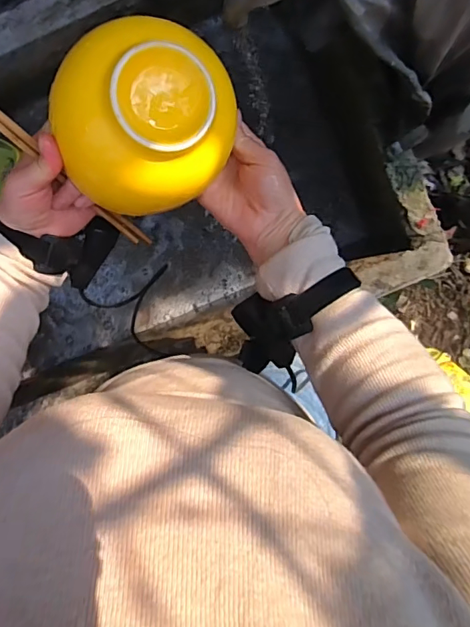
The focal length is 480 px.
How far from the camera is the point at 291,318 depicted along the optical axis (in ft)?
1.325

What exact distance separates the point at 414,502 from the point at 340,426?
10.2 cm

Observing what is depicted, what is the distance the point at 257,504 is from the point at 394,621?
0.064 meters

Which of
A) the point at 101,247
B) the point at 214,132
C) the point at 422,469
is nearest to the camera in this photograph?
the point at 422,469

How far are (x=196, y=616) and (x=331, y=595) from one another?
0.054 m

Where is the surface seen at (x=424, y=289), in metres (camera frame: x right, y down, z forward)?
(0.523, -0.073, 1.365)

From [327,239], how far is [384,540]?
249 millimetres

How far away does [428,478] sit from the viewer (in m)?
0.300

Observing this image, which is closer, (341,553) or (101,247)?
(341,553)

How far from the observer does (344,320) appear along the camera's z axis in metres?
0.381

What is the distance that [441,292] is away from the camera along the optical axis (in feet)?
4.452

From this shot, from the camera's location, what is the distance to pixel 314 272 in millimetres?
398

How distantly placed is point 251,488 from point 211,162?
0.234m

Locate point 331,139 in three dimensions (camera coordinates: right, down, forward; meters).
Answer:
(0.156, -0.284, 0.762)

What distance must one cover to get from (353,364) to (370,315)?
0.135 feet

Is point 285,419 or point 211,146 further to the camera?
point 211,146

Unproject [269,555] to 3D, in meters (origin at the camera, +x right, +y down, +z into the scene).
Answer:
(0.013, 0.100, 0.212)

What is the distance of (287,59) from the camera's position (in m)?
0.754

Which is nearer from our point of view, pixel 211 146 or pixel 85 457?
pixel 85 457

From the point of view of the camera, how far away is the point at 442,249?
62.5cm

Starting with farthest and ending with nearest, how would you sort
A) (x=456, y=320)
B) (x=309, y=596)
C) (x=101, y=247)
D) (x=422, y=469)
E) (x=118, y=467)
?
(x=456, y=320), (x=101, y=247), (x=422, y=469), (x=118, y=467), (x=309, y=596)

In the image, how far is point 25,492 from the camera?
0.711 feet

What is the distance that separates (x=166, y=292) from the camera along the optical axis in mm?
839
